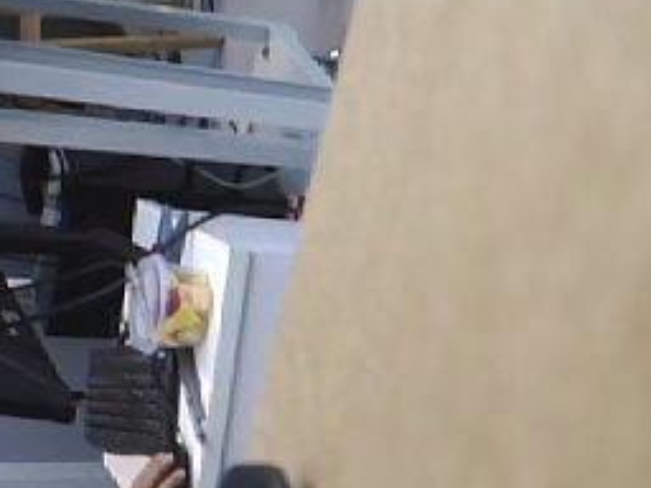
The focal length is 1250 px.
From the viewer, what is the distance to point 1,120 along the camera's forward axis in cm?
214.8

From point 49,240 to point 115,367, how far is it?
215mm

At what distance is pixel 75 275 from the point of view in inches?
80.27

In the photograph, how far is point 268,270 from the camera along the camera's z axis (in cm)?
161.6

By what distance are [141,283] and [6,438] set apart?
1.211 m

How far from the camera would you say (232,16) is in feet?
11.620

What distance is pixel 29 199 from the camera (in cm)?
265.5

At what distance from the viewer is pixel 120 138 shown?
2.332 metres

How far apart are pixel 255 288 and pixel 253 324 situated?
47mm

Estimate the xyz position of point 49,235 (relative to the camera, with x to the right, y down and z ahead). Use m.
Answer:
(-0.399, -0.013, 1.816)

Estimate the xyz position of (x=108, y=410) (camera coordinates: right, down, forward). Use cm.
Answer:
(-32.0, 24.6, 185.4)

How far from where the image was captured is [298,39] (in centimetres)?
332.6

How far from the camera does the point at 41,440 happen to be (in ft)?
9.281

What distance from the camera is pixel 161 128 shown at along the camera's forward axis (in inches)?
93.91

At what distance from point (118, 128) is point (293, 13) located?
4.213 ft

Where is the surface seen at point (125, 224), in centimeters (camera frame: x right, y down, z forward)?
(-39.3, -3.8, 246.7)
